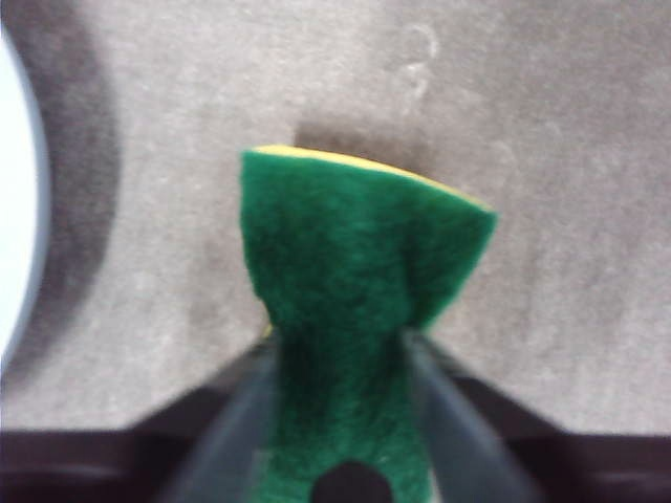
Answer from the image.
<question>Range to the sponge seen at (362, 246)?
A) 12 centimetres
B) 7 centimetres</question>
<answer>A) 12 centimetres</answer>
<question>To get the tool pointing straight at the sponge, which way do I go and by how much?
A) 0 centimetres to the right / 3 centimetres down
B) 0 centimetres to the right / 3 centimetres up</question>
<answer>B) 0 centimetres to the right / 3 centimetres up</answer>
